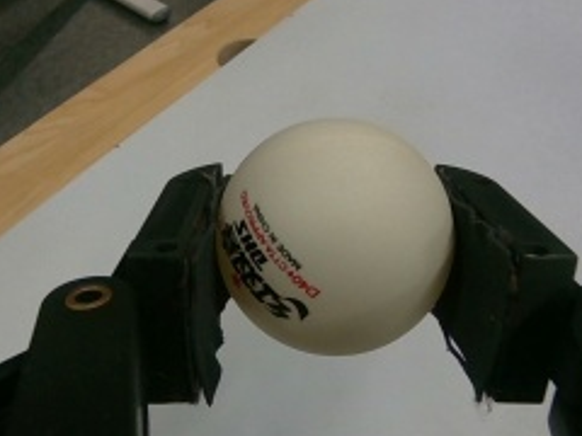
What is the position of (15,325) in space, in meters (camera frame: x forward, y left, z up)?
(0.290, 0.153, -0.060)

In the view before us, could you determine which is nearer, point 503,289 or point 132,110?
point 503,289

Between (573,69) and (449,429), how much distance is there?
29.6cm

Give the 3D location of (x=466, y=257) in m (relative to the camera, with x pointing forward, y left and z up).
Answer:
(0.088, -0.029, -0.007)

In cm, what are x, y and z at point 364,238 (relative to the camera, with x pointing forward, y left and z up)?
(8.2, -1.1, -0.3)

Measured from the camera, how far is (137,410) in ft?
0.178

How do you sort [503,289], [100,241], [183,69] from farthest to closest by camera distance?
1. [183,69]
2. [100,241]
3. [503,289]

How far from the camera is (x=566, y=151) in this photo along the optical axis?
0.353 meters

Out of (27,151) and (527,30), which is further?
(527,30)

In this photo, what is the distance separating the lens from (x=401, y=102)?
15.17 inches

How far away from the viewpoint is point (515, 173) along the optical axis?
13.52 inches

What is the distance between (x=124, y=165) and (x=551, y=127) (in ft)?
0.976

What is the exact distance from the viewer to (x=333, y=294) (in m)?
0.082

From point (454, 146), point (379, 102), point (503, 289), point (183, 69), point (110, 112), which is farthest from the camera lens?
point (183, 69)

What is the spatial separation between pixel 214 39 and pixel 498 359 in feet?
1.469

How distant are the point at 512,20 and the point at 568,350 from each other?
0.435 metres

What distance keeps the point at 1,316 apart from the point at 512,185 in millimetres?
317

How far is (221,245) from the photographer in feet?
0.298

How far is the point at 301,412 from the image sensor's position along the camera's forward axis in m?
0.260

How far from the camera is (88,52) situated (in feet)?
4.756

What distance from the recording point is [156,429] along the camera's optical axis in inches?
10.11

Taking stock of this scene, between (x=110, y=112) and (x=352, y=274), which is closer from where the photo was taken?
(x=352, y=274)

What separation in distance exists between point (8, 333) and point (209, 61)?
10.85 inches
